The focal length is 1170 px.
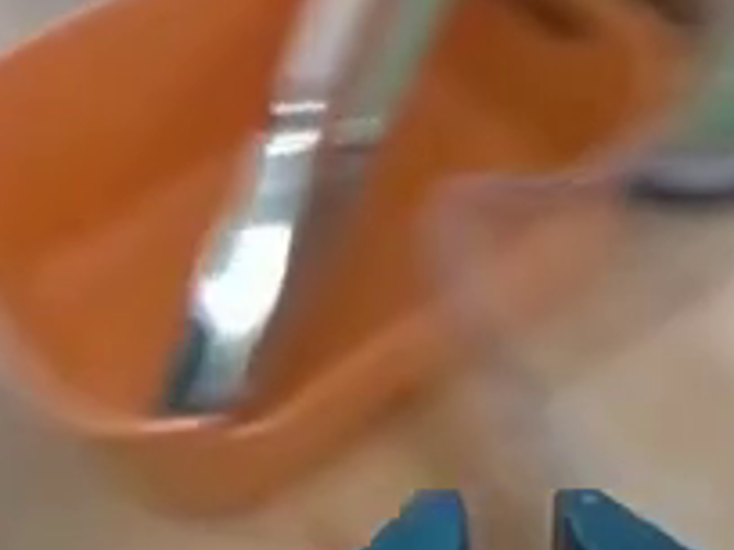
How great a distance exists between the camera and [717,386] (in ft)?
1.191

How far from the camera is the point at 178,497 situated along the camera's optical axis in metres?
0.335

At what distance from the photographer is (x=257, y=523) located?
1.132 ft

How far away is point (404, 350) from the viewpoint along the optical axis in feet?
1.100

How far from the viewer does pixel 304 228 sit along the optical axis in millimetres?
366

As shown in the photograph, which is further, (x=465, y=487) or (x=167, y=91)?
(x=167, y=91)

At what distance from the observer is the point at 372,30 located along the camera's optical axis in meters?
0.381

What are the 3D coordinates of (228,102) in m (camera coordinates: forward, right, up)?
(0.414, -0.047, 0.059)

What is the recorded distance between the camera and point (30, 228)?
393 millimetres

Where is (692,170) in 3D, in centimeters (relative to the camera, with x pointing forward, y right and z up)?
(39.2, 11.0, 3.5)

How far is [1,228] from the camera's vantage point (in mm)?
383

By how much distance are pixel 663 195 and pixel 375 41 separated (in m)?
0.115

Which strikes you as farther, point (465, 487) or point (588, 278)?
point (588, 278)

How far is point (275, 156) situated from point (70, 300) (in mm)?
89

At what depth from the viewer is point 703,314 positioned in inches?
14.96

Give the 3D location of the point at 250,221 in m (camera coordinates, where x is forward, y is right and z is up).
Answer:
(0.360, -0.035, 0.016)

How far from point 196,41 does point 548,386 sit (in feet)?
0.528

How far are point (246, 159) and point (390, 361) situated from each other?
129 mm

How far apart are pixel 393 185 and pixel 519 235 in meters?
0.079
